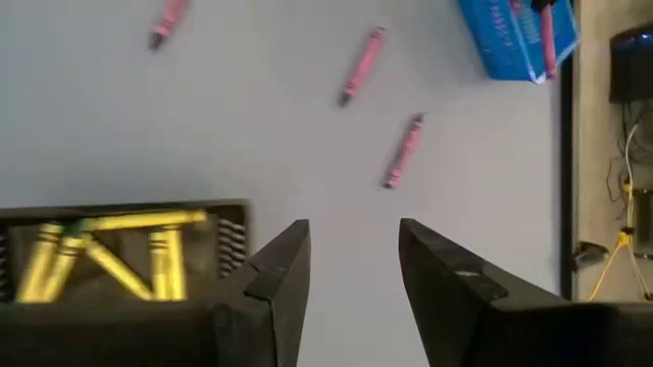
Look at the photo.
How far back from the black tray at [233, 232] is the surface at [404, 36] along the optical axis (m)? -> 0.111 metres
How far back from the surface at [205, 326] is the surface at [157, 134] along the optical axis (m)? -> 0.209 metres
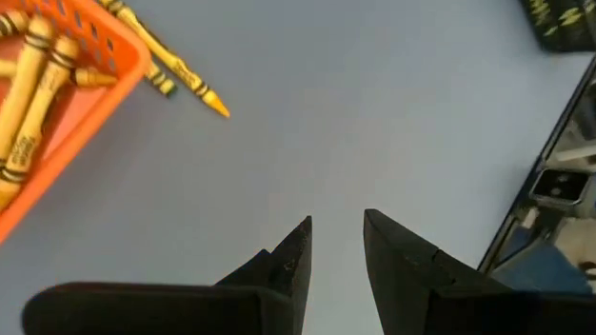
How far back from the surface at [237, 92] is the surface at [555, 168] along the optical axis (m)? -> 0.120 metres
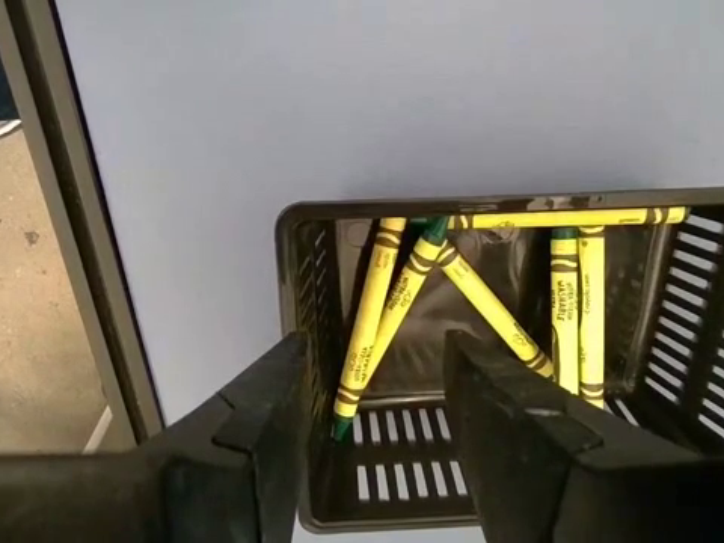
How far back from the surface at [184, 83] is the surface at [49, 323] along the optical axis (m)? -> 0.949 metres
